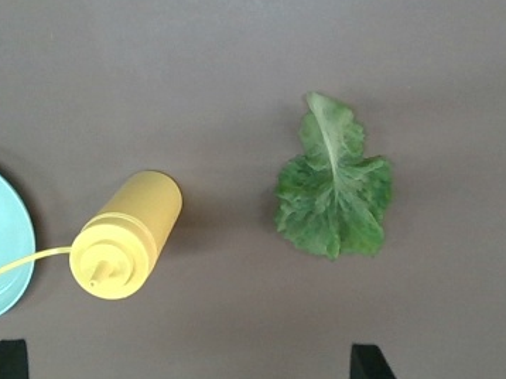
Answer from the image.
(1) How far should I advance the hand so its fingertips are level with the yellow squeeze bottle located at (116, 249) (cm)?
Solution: The yellow squeeze bottle located at (116, 249) is 23.4 centimetres ahead.
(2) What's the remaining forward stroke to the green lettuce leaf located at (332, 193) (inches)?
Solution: 14.5 inches ahead.
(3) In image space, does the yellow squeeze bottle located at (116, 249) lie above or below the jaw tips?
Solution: The yellow squeeze bottle located at (116, 249) appears above the jaw tips in the picture.
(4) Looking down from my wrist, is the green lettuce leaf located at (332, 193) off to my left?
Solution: no
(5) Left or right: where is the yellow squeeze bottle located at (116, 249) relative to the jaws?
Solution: It's left for the yellow squeeze bottle located at (116, 249).
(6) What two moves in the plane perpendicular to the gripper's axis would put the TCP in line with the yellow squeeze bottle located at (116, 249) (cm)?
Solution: To center the yellow squeeze bottle located at (116, 249) on the tool axis, the gripper moves 7.1 centimetres to the left and 3.6 centimetres down.
